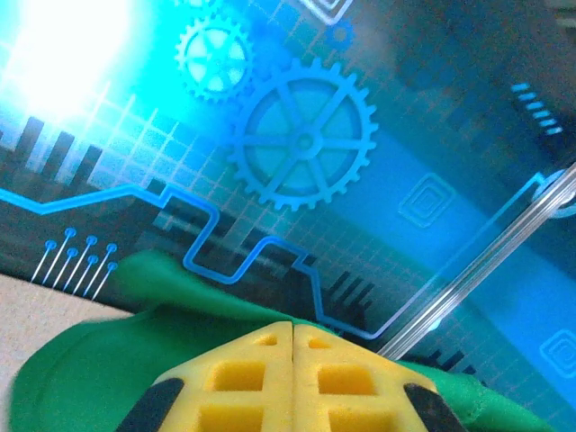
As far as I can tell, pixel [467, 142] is 72.9 cm from the camera.
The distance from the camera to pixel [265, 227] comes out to 71.7 cm.
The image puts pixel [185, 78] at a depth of 54.2 cm.
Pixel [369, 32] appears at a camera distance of 57.3 cm.
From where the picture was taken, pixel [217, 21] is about 51.4 cm away.
